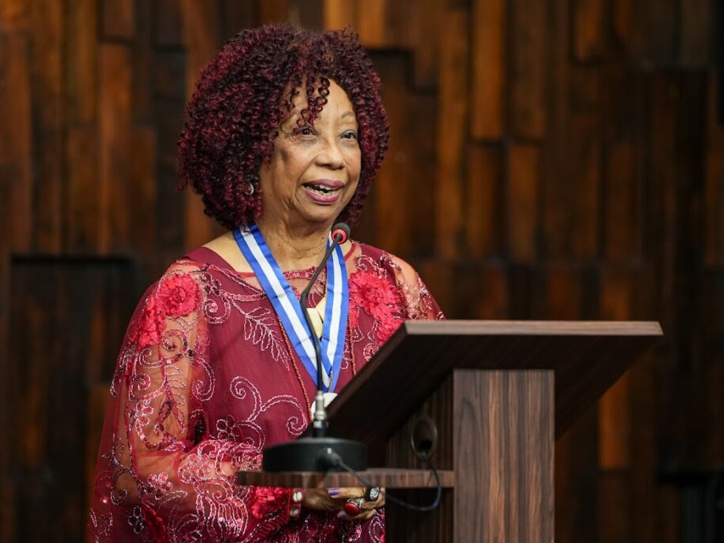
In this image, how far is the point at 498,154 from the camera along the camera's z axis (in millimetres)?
9429

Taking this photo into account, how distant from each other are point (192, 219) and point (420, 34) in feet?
3.62

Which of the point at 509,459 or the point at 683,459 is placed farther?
the point at 683,459

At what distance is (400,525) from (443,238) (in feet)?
17.4

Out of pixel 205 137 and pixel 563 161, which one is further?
pixel 563 161

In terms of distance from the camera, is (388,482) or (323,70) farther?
(323,70)

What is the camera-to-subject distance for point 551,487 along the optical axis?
3.83m

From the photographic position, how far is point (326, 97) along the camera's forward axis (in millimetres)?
5024

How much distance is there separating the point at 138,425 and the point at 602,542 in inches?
199

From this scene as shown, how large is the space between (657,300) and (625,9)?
1.05 m

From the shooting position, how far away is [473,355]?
3689 mm

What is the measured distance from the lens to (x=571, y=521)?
944 centimetres

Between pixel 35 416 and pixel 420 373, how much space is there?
4.86 m

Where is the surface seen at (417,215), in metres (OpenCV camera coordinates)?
(0.19, -0.19, 9.22)

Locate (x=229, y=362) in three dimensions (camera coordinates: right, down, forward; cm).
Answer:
(-23, 16, 484)

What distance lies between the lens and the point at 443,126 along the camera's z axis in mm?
9312

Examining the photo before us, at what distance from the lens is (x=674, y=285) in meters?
9.76

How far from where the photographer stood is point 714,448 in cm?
976

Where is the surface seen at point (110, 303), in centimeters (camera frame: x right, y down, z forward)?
(-80, 10, 865)

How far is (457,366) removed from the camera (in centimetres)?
373

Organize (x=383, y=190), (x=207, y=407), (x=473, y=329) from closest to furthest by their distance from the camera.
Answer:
(x=473, y=329) < (x=207, y=407) < (x=383, y=190)

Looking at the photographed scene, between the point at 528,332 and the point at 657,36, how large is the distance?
6.34 m

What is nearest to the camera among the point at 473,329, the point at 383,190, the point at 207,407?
the point at 473,329
